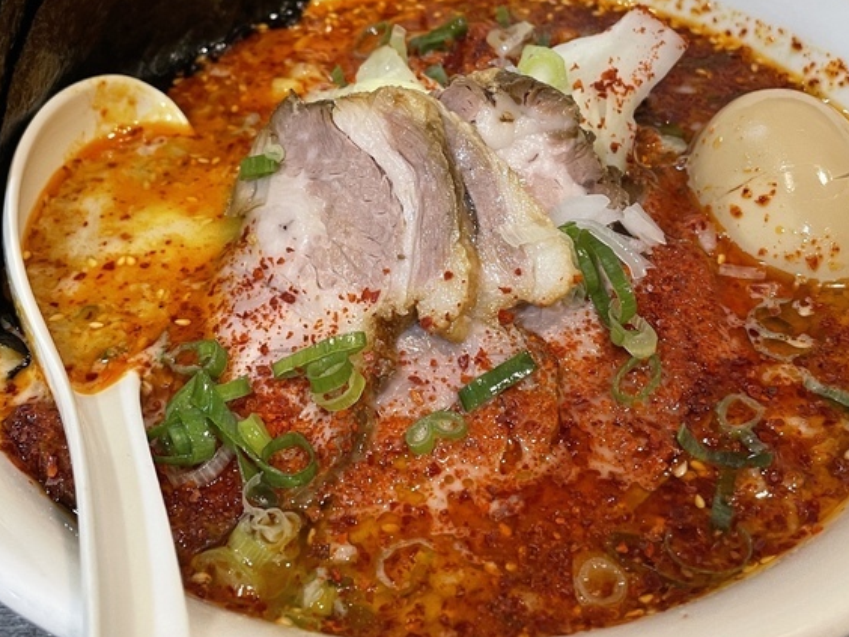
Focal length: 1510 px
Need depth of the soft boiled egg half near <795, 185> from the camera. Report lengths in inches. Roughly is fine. 13 in
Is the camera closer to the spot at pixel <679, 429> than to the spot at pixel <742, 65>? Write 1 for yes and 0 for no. 1
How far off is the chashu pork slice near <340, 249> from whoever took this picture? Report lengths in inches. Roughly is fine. 13 in
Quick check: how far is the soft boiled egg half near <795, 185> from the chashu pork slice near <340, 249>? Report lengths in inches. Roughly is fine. 4 in
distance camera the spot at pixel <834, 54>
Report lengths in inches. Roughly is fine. 15 in
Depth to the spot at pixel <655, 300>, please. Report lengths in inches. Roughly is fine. 13 in
